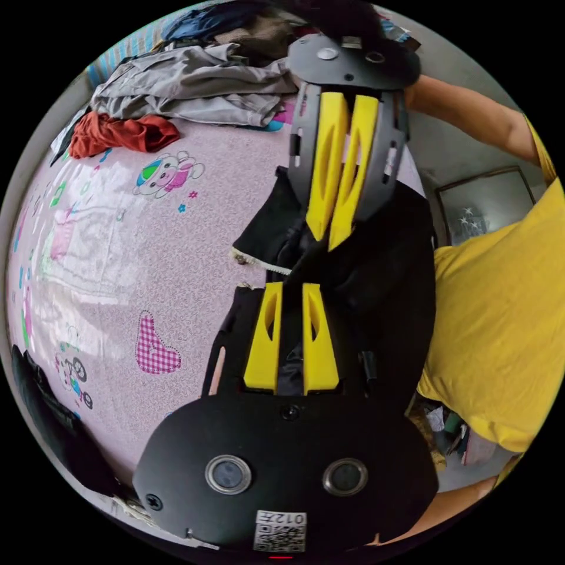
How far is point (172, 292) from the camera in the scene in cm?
25.3

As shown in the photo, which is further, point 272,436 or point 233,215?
point 233,215

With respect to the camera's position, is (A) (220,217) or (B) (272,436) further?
(A) (220,217)

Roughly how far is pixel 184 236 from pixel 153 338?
0.649 feet

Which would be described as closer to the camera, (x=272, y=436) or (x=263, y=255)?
(x=272, y=436)

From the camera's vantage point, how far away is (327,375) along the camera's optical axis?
6.5cm

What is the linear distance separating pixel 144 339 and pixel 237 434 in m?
0.321

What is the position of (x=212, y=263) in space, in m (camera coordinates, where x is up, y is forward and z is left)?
(0.045, 0.275, 0.127)

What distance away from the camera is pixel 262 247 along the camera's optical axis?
0.914ft

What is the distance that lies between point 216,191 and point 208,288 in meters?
0.192

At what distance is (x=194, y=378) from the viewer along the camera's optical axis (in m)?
0.256

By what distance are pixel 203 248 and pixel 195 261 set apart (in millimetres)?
27

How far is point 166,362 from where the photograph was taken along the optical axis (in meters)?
0.245

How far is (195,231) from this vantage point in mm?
270

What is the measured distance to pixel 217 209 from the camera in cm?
28.0

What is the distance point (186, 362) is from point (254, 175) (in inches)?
15.51

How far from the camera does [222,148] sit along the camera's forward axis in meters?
0.286

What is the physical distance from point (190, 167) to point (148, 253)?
0.206 metres

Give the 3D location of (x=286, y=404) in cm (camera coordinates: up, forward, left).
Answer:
(-4.1, 5.0, -0.1)

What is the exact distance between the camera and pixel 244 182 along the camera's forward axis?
296 mm

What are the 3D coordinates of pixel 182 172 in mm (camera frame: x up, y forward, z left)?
(249, 265, 219)
